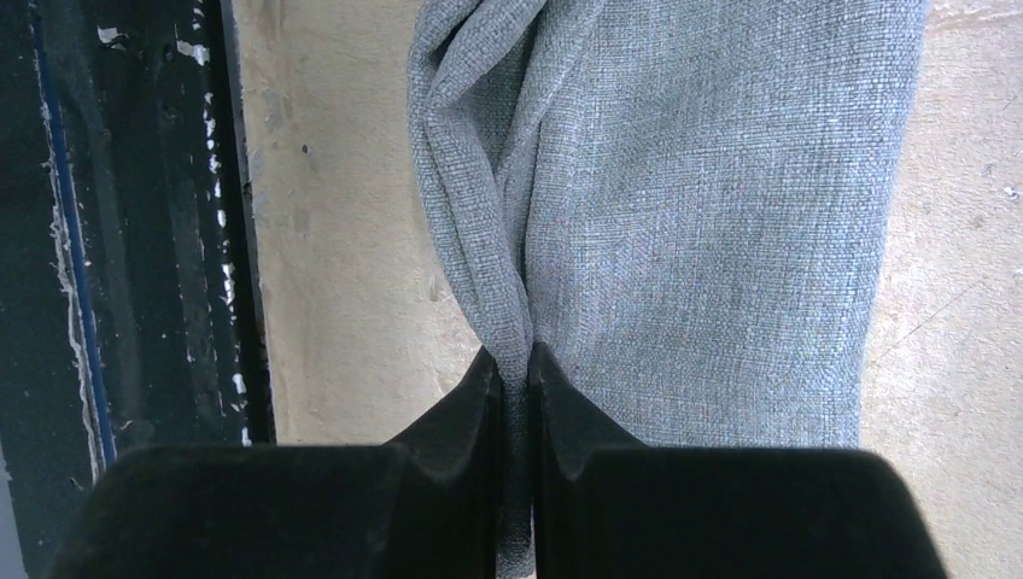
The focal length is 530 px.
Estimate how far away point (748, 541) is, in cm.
3.0
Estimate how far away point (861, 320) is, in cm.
12.5
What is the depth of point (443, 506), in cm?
4.5
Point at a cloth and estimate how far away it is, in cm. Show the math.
Location: (659, 138)
Endpoints: (452, 288), (874, 288)
Size in pixels = 874 - 452 = 422 px
Physical size ≈ 10.0 cm
Distance from the camera = focal length × physical size / size in pixels = 530 × 10.0 / 422 = 12.6 cm
